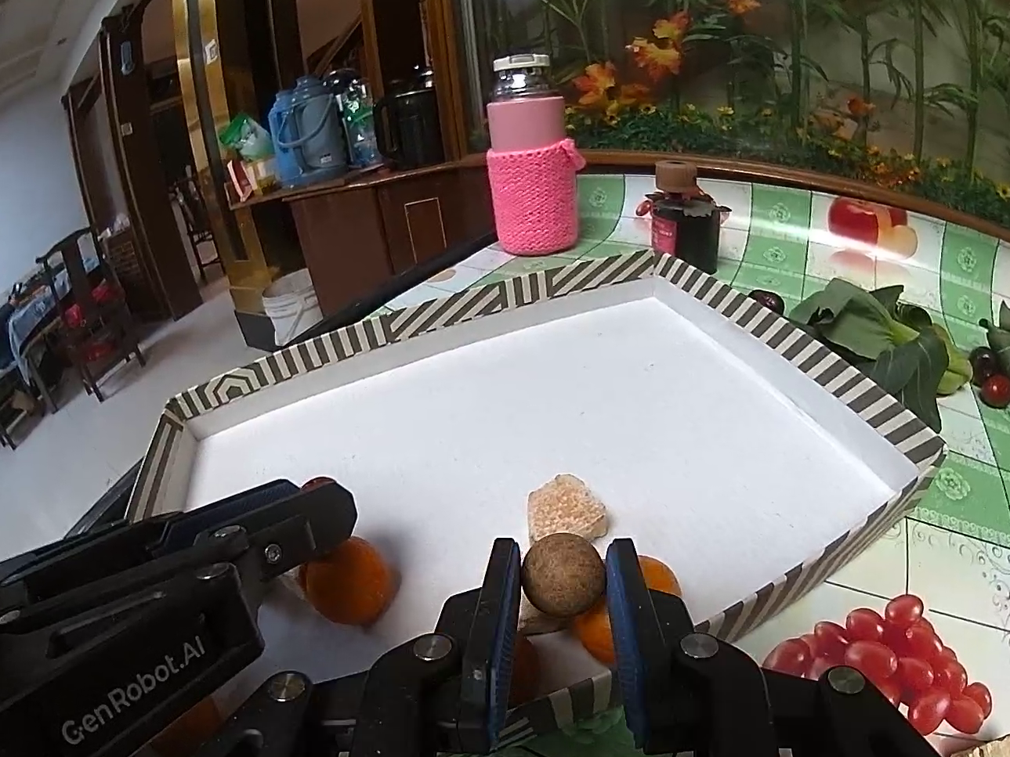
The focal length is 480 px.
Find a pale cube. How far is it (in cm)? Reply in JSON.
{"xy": [565, 510], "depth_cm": 16.7}
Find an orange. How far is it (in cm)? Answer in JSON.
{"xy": [350, 582], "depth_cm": 14.2}
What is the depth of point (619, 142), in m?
1.03
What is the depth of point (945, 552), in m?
0.15
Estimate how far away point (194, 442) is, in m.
0.24
